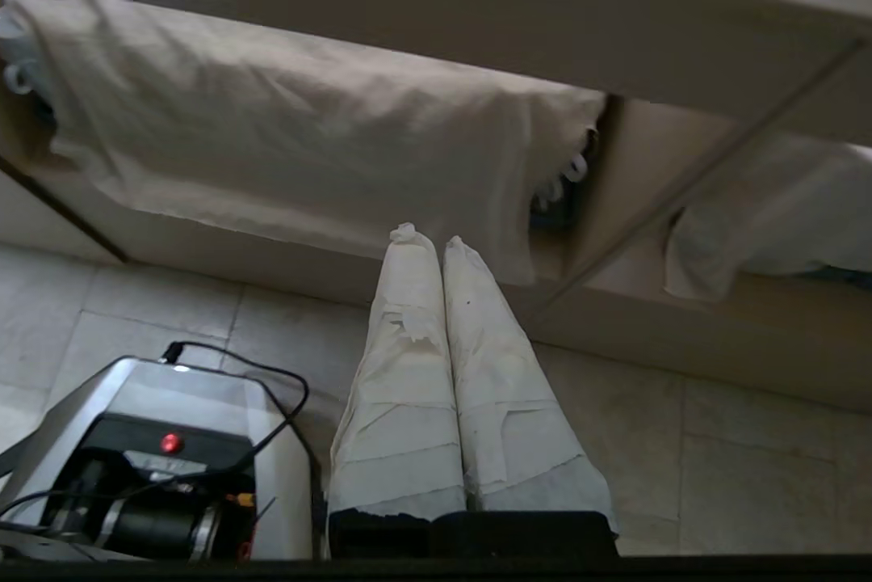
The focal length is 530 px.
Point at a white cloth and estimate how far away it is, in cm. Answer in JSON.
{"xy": [257, 130], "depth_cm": 68.8}
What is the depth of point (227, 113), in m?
0.679
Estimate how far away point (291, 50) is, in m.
0.630
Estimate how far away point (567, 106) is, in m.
0.600
